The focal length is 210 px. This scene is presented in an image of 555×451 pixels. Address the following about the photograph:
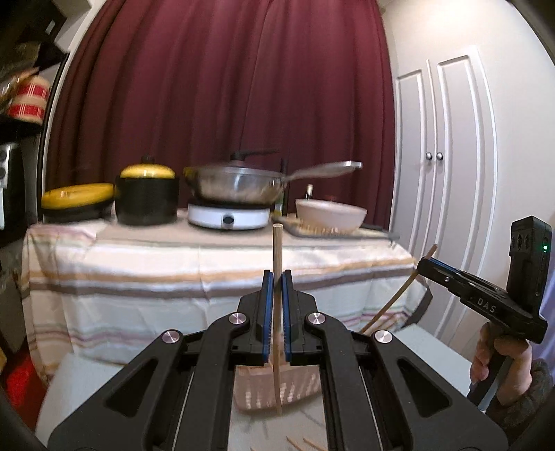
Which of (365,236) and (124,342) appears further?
(365,236)

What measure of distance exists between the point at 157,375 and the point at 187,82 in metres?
1.035

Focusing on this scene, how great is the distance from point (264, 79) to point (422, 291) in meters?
1.079

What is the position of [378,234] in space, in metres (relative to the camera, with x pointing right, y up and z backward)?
(0.350, -0.037, -0.686)

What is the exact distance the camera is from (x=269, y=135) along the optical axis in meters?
0.909

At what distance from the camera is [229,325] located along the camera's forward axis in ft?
0.242

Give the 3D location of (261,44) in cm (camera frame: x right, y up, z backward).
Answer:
(-7.7, 85.1, -74.9)

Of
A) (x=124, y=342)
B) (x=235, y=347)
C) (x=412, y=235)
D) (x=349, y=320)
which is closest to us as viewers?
(x=235, y=347)

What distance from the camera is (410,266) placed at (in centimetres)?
57.6

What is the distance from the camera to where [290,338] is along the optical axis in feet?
0.233

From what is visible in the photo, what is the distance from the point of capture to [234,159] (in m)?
0.617

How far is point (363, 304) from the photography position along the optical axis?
55.9 centimetres

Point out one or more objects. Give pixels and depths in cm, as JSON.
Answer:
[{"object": "tray", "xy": [359, 233], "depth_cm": 66.2}, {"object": "striped cloth", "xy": [208, 264], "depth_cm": 43.9}, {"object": "light wooden chopstick", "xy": [278, 250], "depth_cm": 11.6}, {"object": "yellow-lidded black pot", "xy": [147, 194], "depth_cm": 50.5}, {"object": "white cooker", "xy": [229, 217], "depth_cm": 52.0}, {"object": "woven basket", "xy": [298, 389], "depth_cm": 28.7}]

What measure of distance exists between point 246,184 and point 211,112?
543 millimetres

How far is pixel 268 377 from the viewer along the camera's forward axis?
250 millimetres

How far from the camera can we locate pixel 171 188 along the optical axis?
57.0 centimetres

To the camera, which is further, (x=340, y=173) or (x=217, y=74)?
(x=217, y=74)

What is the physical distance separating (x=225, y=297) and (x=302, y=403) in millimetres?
279
